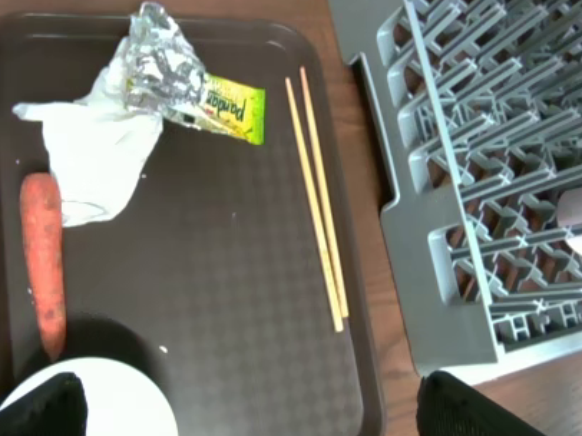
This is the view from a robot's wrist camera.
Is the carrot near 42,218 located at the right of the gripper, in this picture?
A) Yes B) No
B)
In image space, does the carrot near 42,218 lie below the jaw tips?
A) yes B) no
B)
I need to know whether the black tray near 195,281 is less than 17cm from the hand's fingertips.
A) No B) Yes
A)
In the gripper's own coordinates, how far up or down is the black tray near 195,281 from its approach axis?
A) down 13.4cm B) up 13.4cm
A)
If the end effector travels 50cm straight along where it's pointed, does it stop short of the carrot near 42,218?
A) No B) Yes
A)
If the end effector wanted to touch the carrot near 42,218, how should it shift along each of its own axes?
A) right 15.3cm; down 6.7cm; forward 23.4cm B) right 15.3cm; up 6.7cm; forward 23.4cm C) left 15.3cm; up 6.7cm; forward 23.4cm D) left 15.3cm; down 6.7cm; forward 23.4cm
D)
